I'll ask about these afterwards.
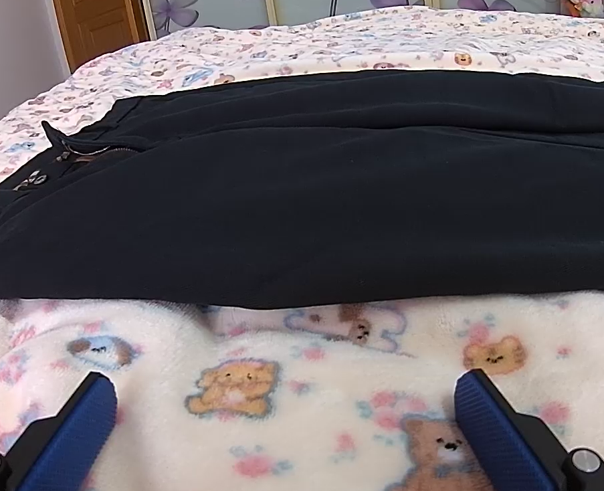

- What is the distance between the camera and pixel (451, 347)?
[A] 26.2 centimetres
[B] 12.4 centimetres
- [B] 12.4 centimetres
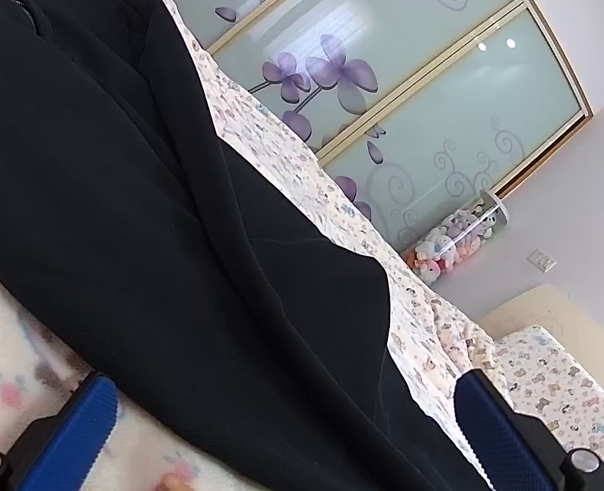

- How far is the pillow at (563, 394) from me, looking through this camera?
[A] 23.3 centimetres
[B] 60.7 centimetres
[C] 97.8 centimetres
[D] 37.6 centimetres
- [C] 97.8 centimetres
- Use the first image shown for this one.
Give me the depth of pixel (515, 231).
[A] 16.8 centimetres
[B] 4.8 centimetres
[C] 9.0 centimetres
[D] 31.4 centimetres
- [A] 16.8 centimetres
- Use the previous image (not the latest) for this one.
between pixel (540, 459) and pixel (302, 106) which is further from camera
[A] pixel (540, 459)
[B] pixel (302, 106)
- [B] pixel (302, 106)
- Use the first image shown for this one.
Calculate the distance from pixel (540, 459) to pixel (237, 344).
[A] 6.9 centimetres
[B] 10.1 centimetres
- [B] 10.1 centimetres
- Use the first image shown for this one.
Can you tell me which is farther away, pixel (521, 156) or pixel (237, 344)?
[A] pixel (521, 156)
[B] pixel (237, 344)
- [A] pixel (521, 156)
